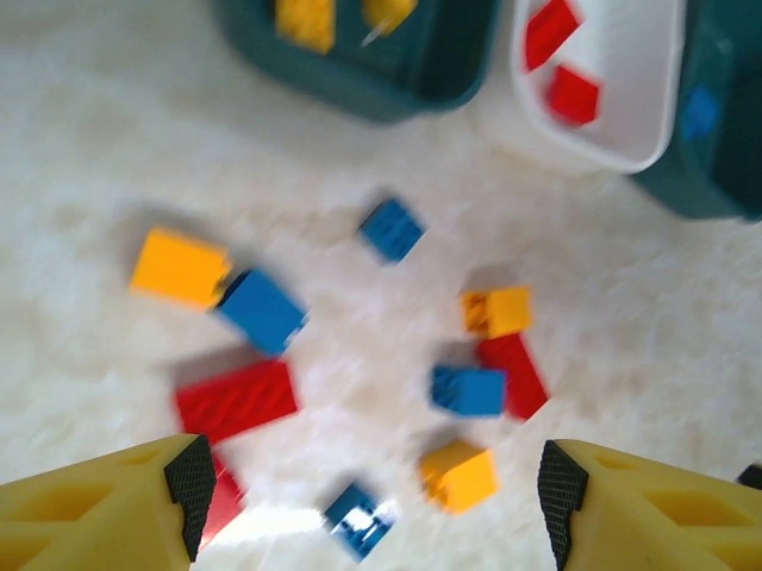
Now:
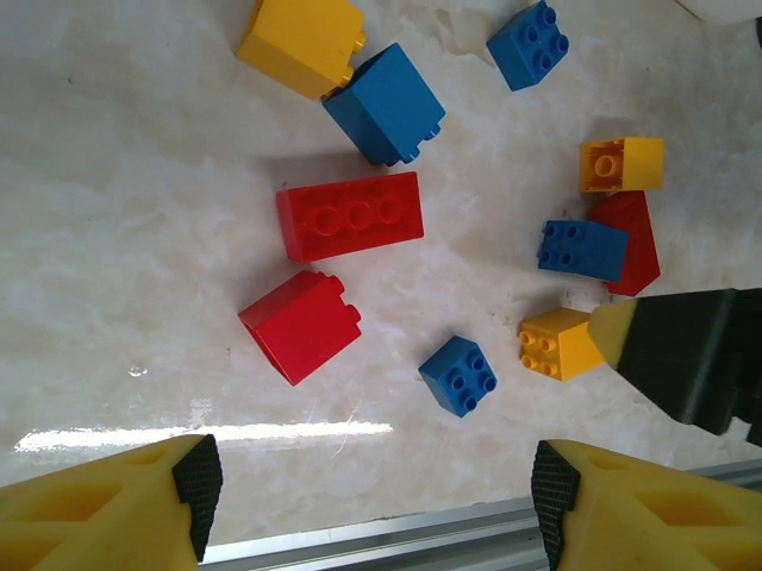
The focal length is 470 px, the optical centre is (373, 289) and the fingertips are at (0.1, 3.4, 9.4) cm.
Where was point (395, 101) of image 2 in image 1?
[259, 313]
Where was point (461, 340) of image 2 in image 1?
[354, 490]
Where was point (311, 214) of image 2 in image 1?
[195, 412]
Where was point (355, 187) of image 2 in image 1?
[234, 380]
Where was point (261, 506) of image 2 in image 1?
out of view
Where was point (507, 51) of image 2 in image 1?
[372, 237]
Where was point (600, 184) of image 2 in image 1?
[479, 328]
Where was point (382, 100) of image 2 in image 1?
[249, 313]
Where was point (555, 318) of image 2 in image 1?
[448, 454]
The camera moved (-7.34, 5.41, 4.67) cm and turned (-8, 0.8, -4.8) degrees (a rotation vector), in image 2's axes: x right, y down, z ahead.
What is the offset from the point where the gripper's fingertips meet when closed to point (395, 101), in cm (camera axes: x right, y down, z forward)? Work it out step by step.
In image 1: (259, 313)
Lens distortion: small
Corrected for the turn = (259, 313) rotated by (8, -0.8, 4.8) degrees = (253, 237)
Disparity in x = 253 - 395 = -142 px
Pixels from centre = 253 - 373 = -120 px
Depth = (focal length · move right - pixels from centre · move ahead) / disparity = (470 · (-7.34) - (-120) · 4.67) / (-142) = (-3449.8 - (-560.4)) / (-142) = -2889.4 / (-142) = 20.3 cm
Right of the camera = (x - centre x) · depth / focal length = (395 - 373) · 20.3 / 470 = 1.0 cm
Down from the camera = (y - centre y) · depth / focal length = (101 - 289) · 20.3 / 470 = -8.1 cm
From the fingertips = (right, down, depth) - fingertips = (1.0, -8.1, 20.3) - (0.1, 3.4, 9.4) = (0.9, -11.5, 10.9) cm
Between the fingers? no
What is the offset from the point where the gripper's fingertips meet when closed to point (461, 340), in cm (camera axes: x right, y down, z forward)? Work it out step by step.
In image 1: (354, 490)
Lens distortion: small
Corrected for the turn = (354, 490) rotated by (8, -0.8, 4.8) degrees = (335, 414)
Disparity in x = 335 - 461 = -126 px
Pixels from centre = 335 - 373 = -38 px
Depth = (focal length · move right - pixels from centre · move ahead) / disparity = (470 · (-7.34) - (-38) · 4.67) / (-126) = (-3449.8 - (-177.46)) / (-126) = -3272.34 / (-126) = 26.0 cm
Right of the camera = (x - centre x) · depth / focal length = (461 - 373) · 26.0 / 470 = 4.9 cm
Down from the camera = (y - centre y) · depth / focal length = (340 - 289) · 26.0 / 470 = 2.8 cm
From the fingertips = (right, down, depth) - fingertips = (4.9, 2.8, 26.0) - (0.1, 3.4, 9.4) = (4.8, -0.6, 16.6) cm
Between the fingers? no
